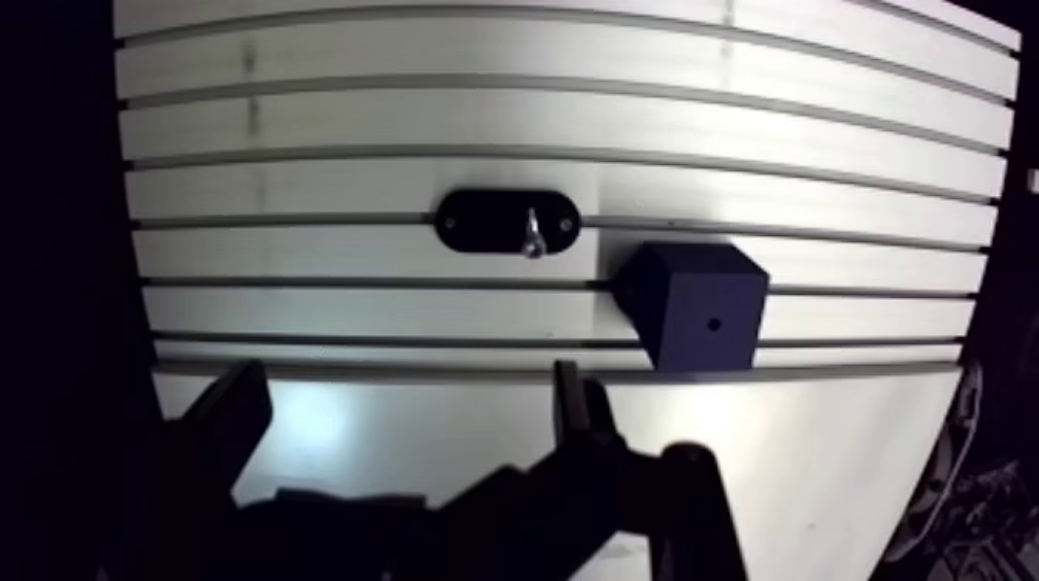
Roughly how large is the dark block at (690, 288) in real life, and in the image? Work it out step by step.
Real span ≈ 9.2 cm
Endpoints: (690, 244), (690, 371)
Span in the image = 371 − 244 = 127 px
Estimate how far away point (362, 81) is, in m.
0.389
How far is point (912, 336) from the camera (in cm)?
48.5
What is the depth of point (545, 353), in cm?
47.4
